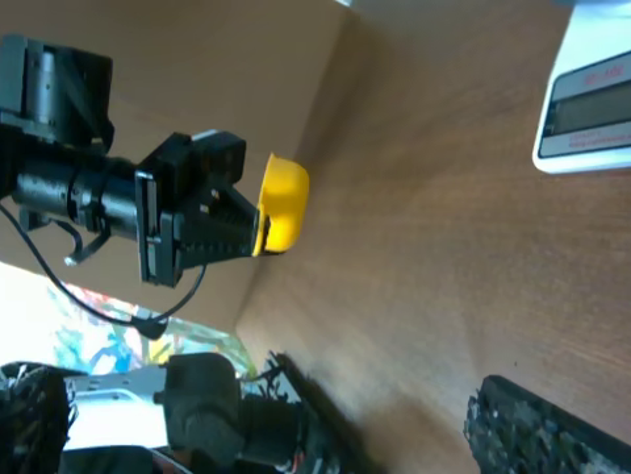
I need to move sideways to line up with the scoop at pixel (284, 204), and the move is 5 millimeters right.
The arm brings its fingertips to the scale at pixel (614, 107) by translating the gripper 188 millimeters right, 39 millimeters up and 173 millimeters forward.
For the fingertips to be even with the scoop at pixel (284, 204), the arm must advance 183 millimeters.
